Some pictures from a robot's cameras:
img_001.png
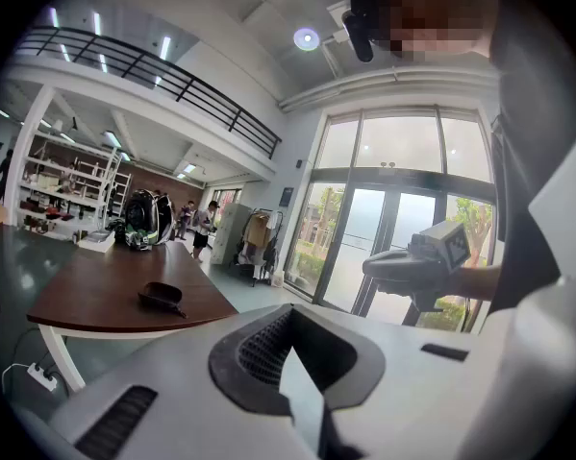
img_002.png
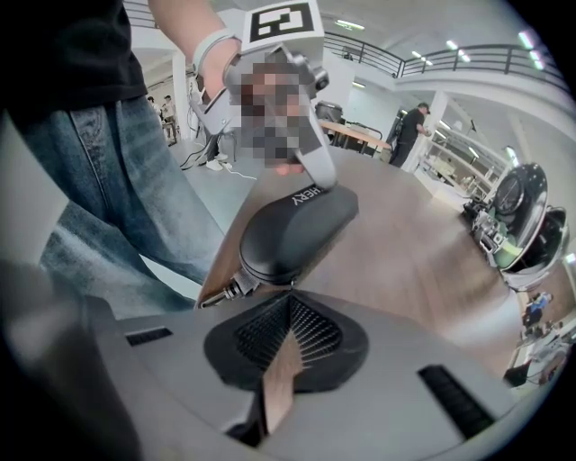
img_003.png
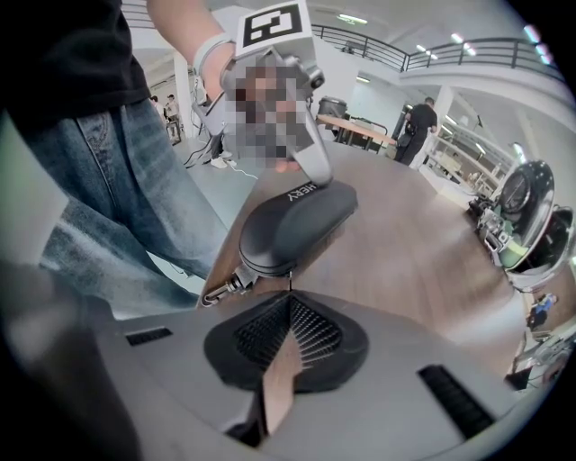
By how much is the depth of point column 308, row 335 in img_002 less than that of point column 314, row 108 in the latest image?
2.36 m
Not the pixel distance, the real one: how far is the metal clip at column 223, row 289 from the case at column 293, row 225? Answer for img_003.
0.09 m
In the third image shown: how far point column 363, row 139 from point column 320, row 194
2.04 m
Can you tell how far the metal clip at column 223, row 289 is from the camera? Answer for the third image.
0.11 m
